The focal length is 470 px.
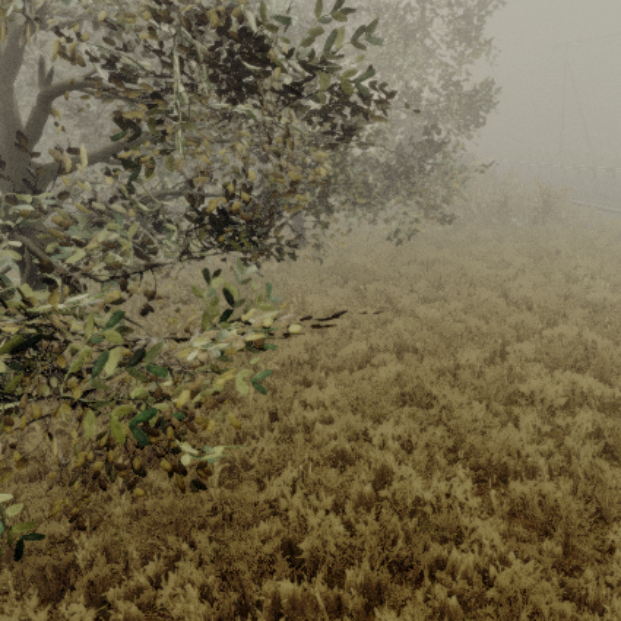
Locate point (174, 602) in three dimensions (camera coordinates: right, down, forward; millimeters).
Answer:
(-1169, 2561, 4720)

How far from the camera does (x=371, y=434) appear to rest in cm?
637

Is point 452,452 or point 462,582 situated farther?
point 452,452

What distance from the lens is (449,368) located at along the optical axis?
26.8ft

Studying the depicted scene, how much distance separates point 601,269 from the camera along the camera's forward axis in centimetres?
1221

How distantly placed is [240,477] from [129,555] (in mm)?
1465

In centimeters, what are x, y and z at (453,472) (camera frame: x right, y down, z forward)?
(176, 194, 581)

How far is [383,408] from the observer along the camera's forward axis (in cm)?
719

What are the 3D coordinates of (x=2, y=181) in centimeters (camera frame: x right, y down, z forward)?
(-459, -199, 742)

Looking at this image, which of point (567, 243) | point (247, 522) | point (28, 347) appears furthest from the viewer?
point (567, 243)

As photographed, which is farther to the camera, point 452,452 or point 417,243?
point 417,243

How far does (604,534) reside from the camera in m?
4.96

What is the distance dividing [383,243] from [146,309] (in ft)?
41.5

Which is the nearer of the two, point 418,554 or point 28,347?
point 28,347

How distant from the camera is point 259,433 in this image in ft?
23.1

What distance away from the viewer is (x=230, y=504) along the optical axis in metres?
6.04

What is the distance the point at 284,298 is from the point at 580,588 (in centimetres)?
877

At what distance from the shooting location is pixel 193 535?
17.2 ft

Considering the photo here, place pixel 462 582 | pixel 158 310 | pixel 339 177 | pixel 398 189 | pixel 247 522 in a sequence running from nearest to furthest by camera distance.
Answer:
pixel 462 582 < pixel 247 522 < pixel 339 177 < pixel 158 310 < pixel 398 189

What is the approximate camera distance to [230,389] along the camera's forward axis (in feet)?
27.6

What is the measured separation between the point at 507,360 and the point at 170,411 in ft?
20.0

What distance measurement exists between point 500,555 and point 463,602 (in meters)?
0.53

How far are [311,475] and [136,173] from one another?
3684 mm
